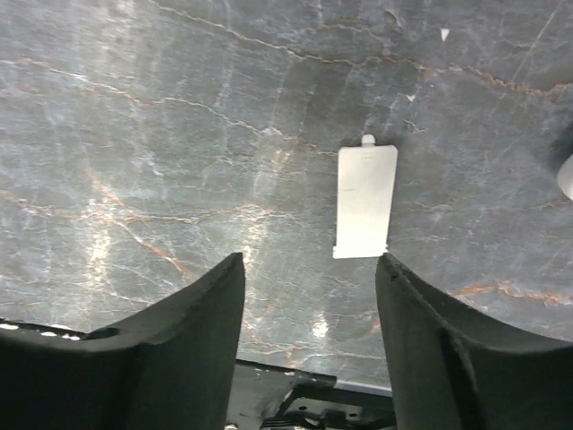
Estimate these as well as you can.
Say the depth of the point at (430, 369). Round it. It's 8 centimeters away.
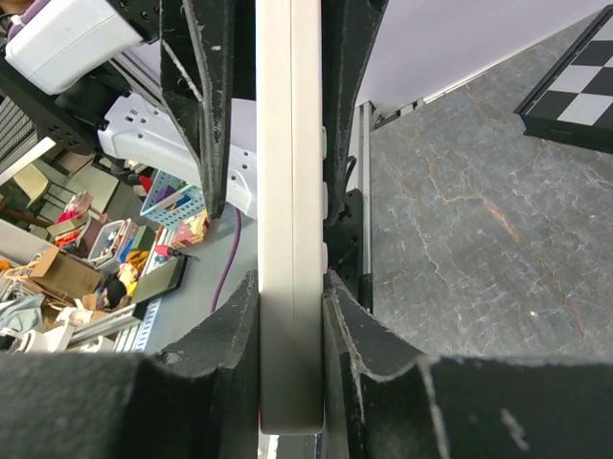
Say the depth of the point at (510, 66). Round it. It's 56 centimeters away.
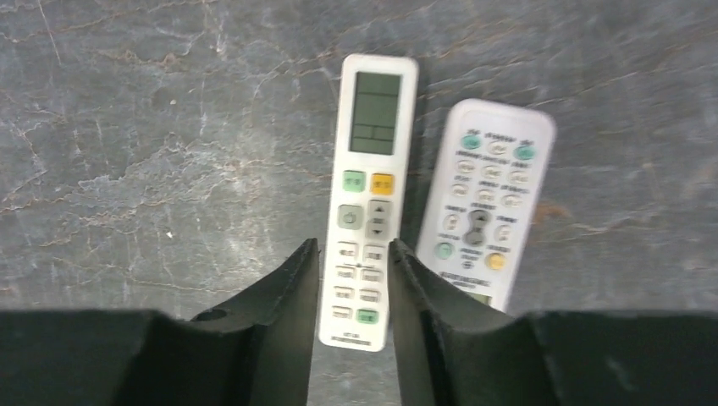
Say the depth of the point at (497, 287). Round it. It's 18 centimeters away.
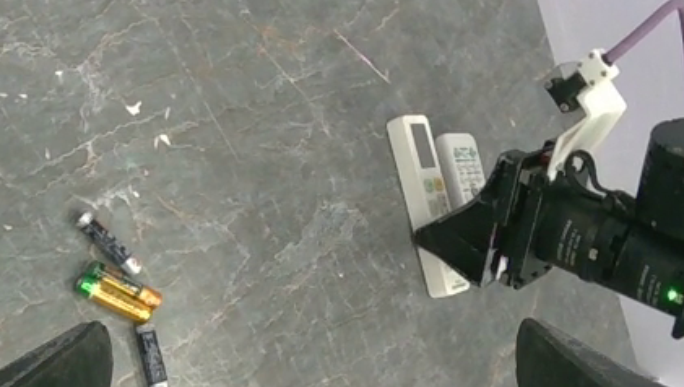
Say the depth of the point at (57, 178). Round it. It's 36 centimeters away.
